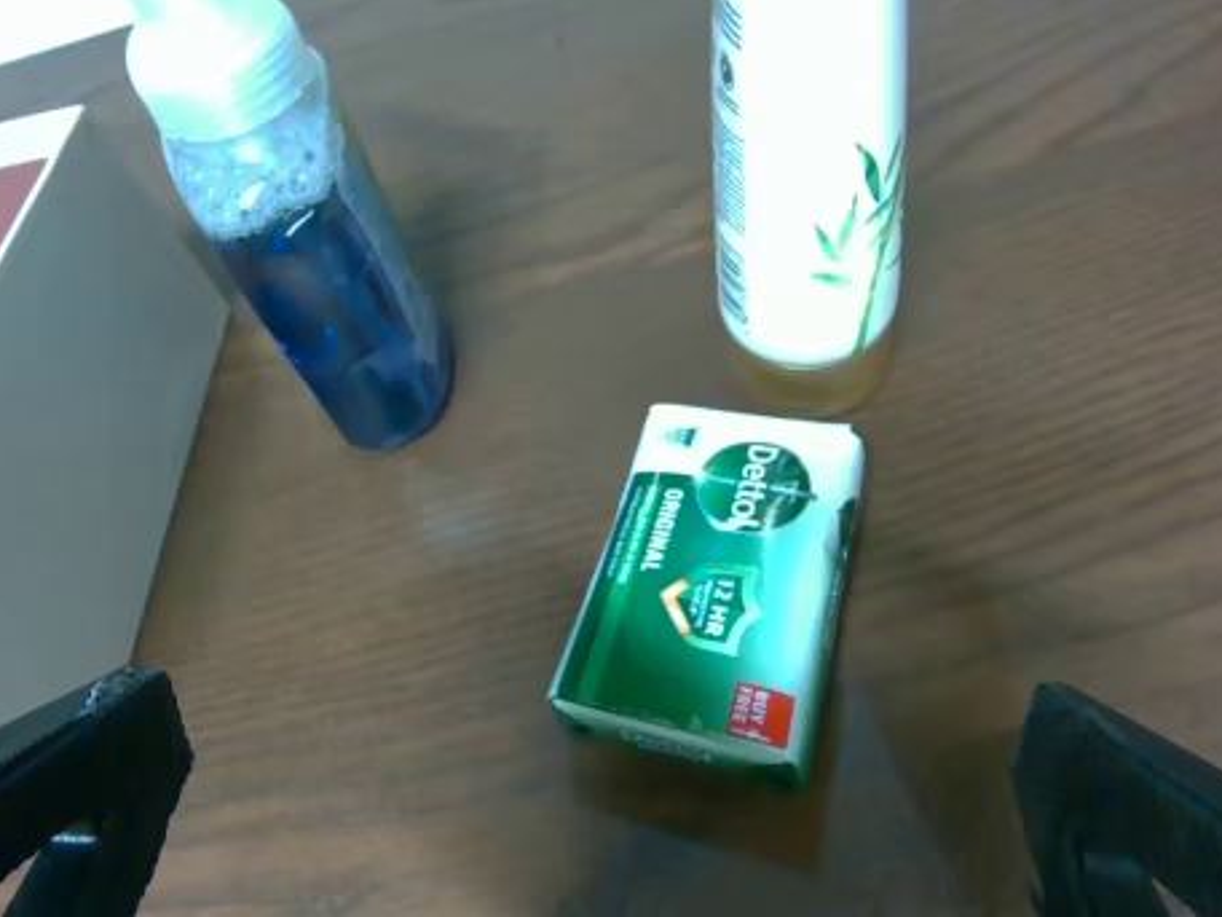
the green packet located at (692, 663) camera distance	191 mm
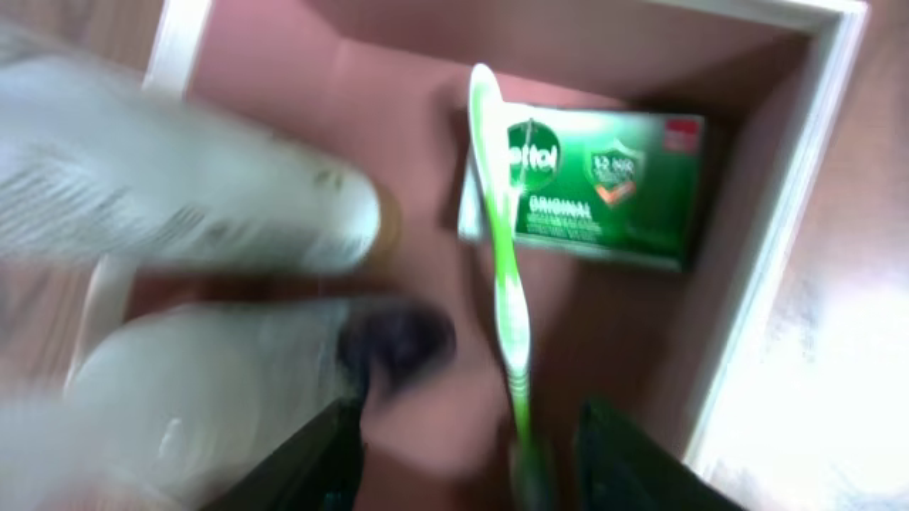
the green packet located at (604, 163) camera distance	171 mm
